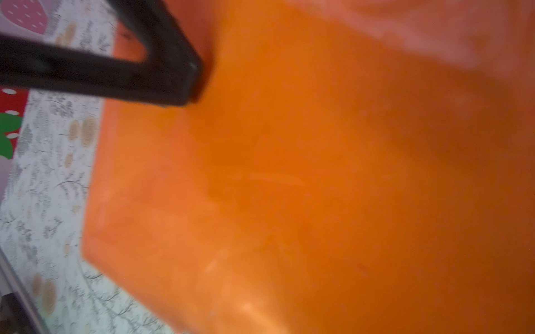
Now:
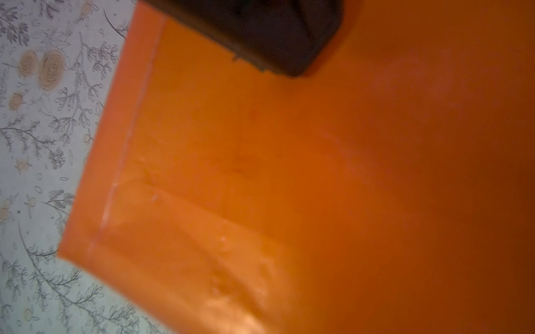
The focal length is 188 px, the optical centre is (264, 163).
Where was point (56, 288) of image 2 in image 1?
[105, 304]
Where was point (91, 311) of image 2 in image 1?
[129, 320]
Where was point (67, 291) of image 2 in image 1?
[112, 305]
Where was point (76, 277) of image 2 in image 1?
[117, 293]
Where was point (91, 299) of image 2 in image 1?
[129, 310]
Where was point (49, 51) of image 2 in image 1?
[86, 118]
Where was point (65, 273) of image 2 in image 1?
[109, 290]
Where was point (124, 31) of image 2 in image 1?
hidden
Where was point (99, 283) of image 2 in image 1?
[133, 295]
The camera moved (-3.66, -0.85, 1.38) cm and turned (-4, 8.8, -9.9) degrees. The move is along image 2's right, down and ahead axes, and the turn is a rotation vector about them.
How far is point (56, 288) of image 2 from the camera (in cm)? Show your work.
In image 1: (105, 304)
Lens distortion: small, but non-square pixels can throw off triangulation
Depth by eye ≈ 15.6 cm
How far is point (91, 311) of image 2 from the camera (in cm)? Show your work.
In image 1: (129, 320)
Lens distortion: small, but non-square pixels can throw off triangulation
Depth by eye ≈ 14.5 cm
